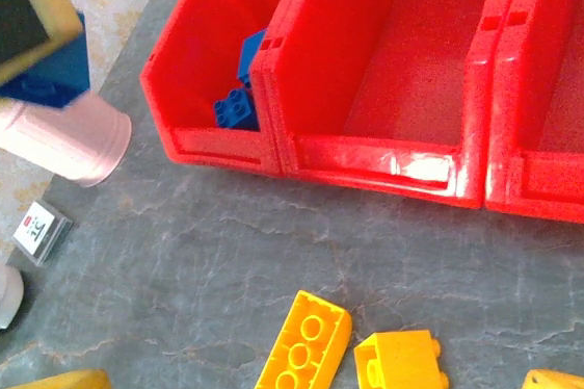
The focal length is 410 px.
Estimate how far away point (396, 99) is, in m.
0.27
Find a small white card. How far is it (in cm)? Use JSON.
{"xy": [30, 234], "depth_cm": 43.5}
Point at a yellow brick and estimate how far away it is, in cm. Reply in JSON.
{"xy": [293, 385], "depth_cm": 21.7}
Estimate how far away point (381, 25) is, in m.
0.29
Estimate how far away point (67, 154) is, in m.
0.39
